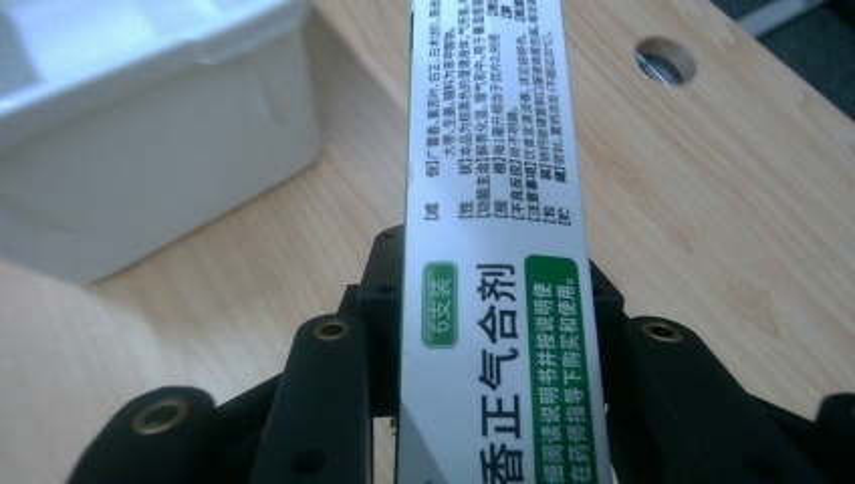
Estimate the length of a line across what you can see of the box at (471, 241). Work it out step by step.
Actual size ~ 3.0 cm
Endpoints: (406, 241), (585, 241)
Apparent size = 585 - 406 = 179 px
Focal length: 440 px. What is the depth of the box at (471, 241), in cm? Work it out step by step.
Distance from the camera = focal length * actual size / apparent size = 440 * 3.0 / 179 = 7.4 cm
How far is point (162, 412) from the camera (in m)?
0.060
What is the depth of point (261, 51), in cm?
17.6
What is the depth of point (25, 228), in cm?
17.1
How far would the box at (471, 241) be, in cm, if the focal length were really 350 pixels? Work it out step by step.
Distance from the camera = focal length * actual size / apparent size = 350 * 3.0 / 179 = 5.9 cm
